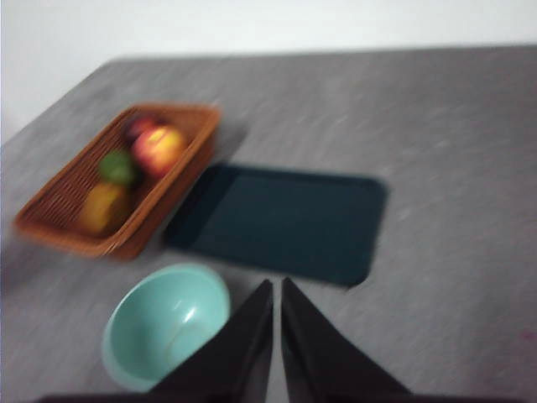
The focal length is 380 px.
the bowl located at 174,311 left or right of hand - Left.
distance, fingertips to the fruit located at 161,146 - 0.441 metres.
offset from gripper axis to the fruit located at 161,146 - Left 0.157 metres, down 0.047 metres.
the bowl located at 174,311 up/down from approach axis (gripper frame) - Down 0.186 metres.
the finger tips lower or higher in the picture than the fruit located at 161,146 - Lower.
